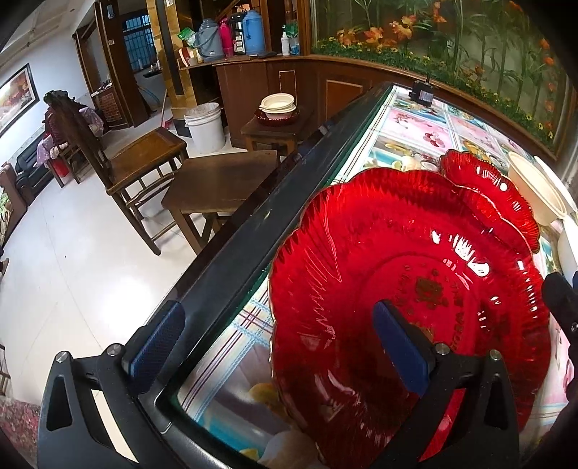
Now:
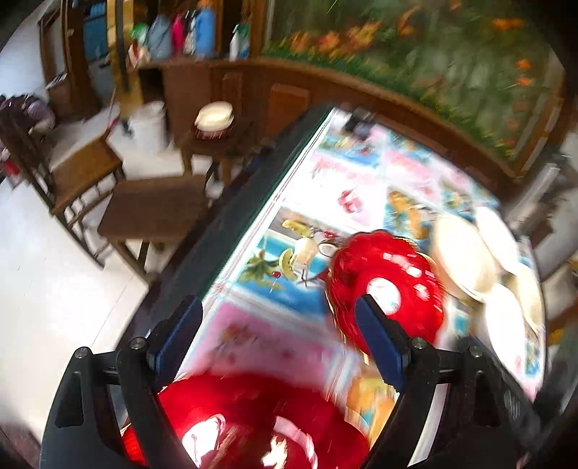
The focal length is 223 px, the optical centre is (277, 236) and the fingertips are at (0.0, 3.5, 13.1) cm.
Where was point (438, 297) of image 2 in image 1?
[528, 208]
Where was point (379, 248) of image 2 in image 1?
[471, 162]
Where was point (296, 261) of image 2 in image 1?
[406, 169]
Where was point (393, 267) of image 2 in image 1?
[486, 181]
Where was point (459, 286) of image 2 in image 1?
[545, 203]
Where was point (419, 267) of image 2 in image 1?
[507, 182]
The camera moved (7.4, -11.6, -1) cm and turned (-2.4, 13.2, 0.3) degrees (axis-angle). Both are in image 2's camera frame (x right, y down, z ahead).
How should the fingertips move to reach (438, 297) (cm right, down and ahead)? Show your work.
Match in image 1: (528, 208)
Lens distortion: too large to triangulate
Depth ≈ 21.4 cm
Right of the camera ≈ 19.6 cm
Down from the camera ≈ 7.5 cm
From the fingertips = (right, down, depth) − fingertips = (19.6, 7.5, 21.4) − (0.0, 3.5, 13.1) = (19.6, 4.0, 8.3) cm
Would closing now pinch that exact spot? no
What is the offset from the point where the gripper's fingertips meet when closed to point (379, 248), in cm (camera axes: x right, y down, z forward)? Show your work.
Match in image 1: (471, 162)
Lens distortion: too large to triangulate
Depth ≈ 24.8 cm
Right of the camera ≈ 12.2 cm
Down from the camera ≈ 1.4 cm
From the fingertips = (right, down, depth) − fingertips = (12.2, 1.4, 24.8) − (0.0, 3.5, 13.1) = (12.2, -2.1, 11.7) cm
Would closing now pinch that exact spot? no
